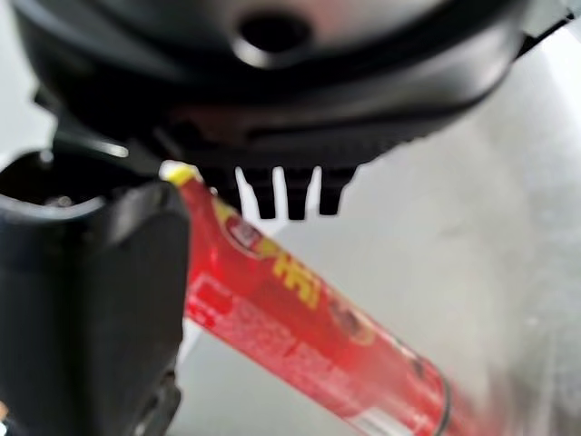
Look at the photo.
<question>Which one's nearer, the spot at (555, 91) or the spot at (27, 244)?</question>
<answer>The spot at (27, 244), it seems.</answer>
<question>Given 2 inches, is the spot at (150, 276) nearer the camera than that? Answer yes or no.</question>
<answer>No</answer>
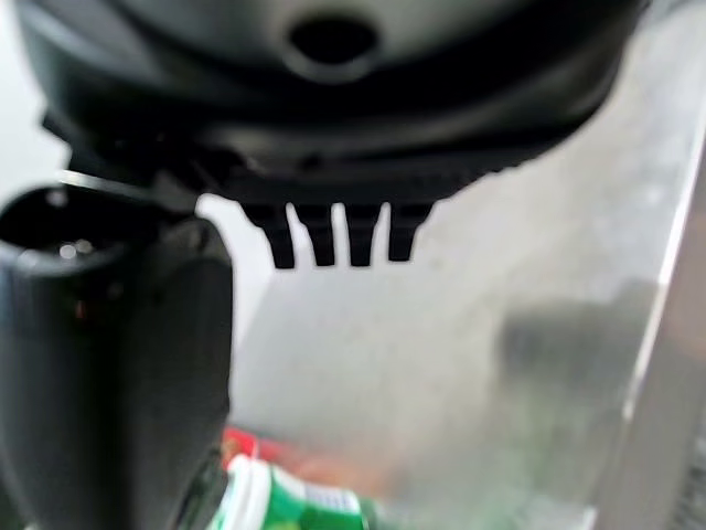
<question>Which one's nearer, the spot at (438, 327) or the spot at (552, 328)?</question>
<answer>The spot at (552, 328), it seems.</answer>
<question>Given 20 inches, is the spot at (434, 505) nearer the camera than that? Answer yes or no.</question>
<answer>Yes</answer>
